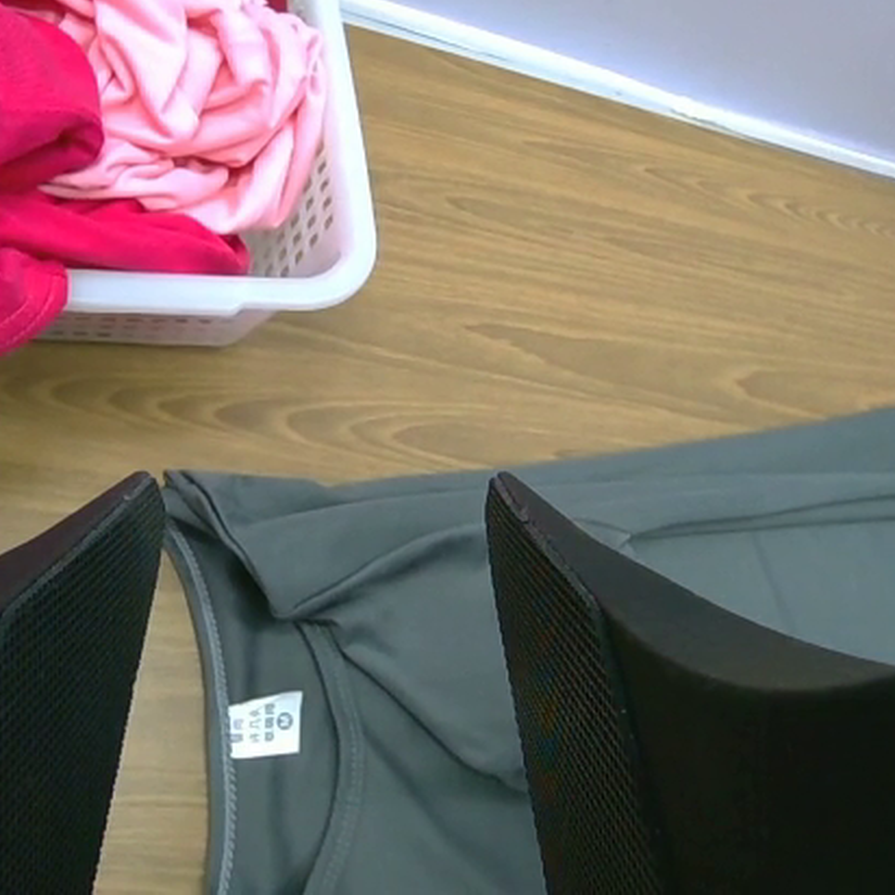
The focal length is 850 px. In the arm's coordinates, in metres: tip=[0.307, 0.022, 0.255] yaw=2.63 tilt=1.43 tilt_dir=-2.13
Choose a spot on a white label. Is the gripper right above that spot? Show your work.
White label: pixel (266, 726)
Spot straight below the gripper: (159, 720)
Gap right in the image ≈ 0.043 m
Gap up in the image ≈ -0.001 m
Image right, in the arm's axes = (cos(yaw), sin(yaw)) = (cos(2.63), sin(2.63)) = (-0.872, 0.490)
Image up, in the arm's axes = (-sin(yaw), cos(yaw)) = (-0.490, -0.872)
Move = gap right × image right + gap up × image up = 0.043 × (-0.872, 0.490) + (-0.001) × (-0.490, -0.872) = (-0.037, 0.022) m
Target = tip + move = (0.307, 0.022) + (-0.037, 0.022) = (0.270, 0.044) m
Distance to move = √((-0.037)² + 0.022²) = 0.043 m
Lined up (within 0.02 m)? 0.043 ≥ 0.02, so no
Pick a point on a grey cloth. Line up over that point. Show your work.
Grey cloth: pixel (342, 596)
Spot straight below the gripper: (159, 720)
Gap right in the image ≈ 0.072 m
Gap up in the image ≈ 0.053 m
Image right, in the arm's axes = (cos(yaw), sin(yaw)) = (cos(2.63), sin(2.63)) = (-0.872, 0.490)
Image up, in the arm's axes = (-sin(yaw), cos(yaw)) = (-0.490, -0.872)
Move = gap right × image right + gap up × image up = 0.072 × (-0.872, 0.490) + 0.053 × (-0.490, -0.872) = (-0.089, -0.011) m
Target = tip + move = (0.307, 0.022) + (-0.089, -0.011) = (0.218, 0.011) m
Distance to move = √((-0.089)² + (-0.011)²) = 0.090 m
Already lined up (within 0.02 m)? 0.090 ≥ 0.02, so no
